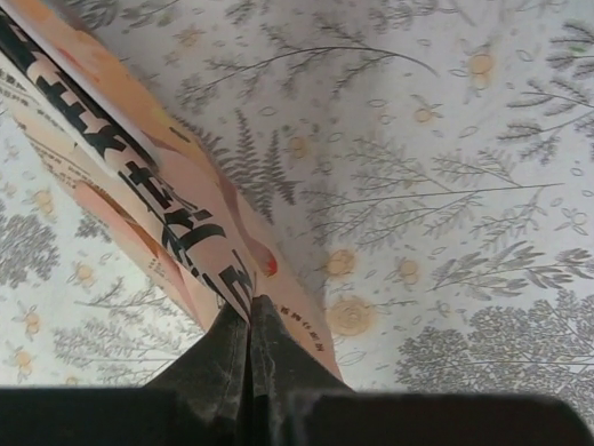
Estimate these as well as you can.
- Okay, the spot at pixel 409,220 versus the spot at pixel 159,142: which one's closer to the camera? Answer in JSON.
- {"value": "spot at pixel 159,142"}
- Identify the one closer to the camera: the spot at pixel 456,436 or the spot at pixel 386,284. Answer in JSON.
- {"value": "spot at pixel 456,436"}
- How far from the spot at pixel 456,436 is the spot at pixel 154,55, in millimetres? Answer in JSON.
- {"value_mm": 319}
